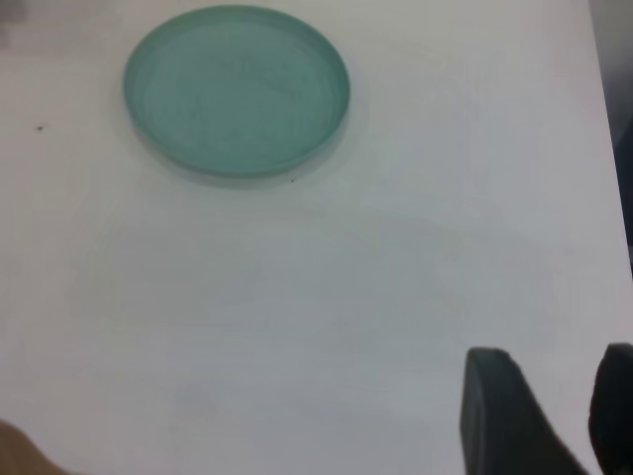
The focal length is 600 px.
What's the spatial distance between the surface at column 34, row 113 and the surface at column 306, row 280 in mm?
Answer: About 291mm apart.
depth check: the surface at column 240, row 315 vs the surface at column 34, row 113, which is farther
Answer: The farther one is the surface at column 34, row 113.
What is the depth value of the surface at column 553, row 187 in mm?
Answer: Close to 545mm.
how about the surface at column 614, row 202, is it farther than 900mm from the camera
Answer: No.
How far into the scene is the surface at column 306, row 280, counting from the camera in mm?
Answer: Estimated at 479mm.
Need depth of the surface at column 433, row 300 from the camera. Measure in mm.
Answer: 479mm, roughly.
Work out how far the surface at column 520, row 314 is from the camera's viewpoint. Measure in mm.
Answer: Roughly 479mm.
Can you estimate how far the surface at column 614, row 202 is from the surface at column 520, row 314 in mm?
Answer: Somewhere around 154mm.
